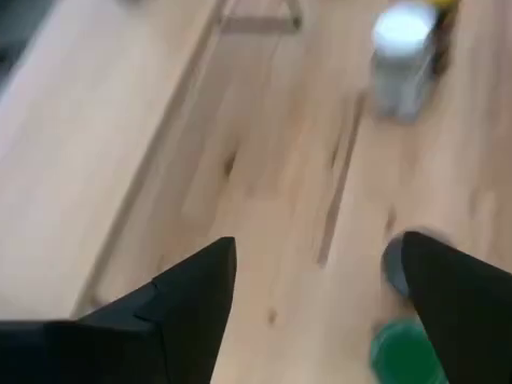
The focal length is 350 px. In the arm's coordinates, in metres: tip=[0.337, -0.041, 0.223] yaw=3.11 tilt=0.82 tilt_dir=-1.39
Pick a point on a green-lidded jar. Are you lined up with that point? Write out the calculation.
Green-lidded jar: at (405, 350)
Going straight down, the gripper lands at: (356, 322)
Error right in the picture ≈ 0.031 m
Error up in the picture ≈ -0.025 m
Picture right, in the arm's axes = (cos(yaw), sin(yaw)) = (cos(3.11), sin(3.11)) = (-1.000, 0.032)
Picture up, in the arm's axes = (-sin(yaw), cos(yaw)) = (-0.032, -1.000)
Move = error right · picture right + error up · picture up = 0.031 · (-1.000, 0.032) + (-0.025) · (-0.032, -1.000) = (-0.030, 0.026) m
Target = tip + move = (0.337, -0.041) + (-0.030, 0.026) = (0.307, -0.015) m
Distance to move = √((-0.030)² + 0.026²) = 0.040 m
Lined up (within 0.02 m)? 0.040 ≥ 0.02, so no
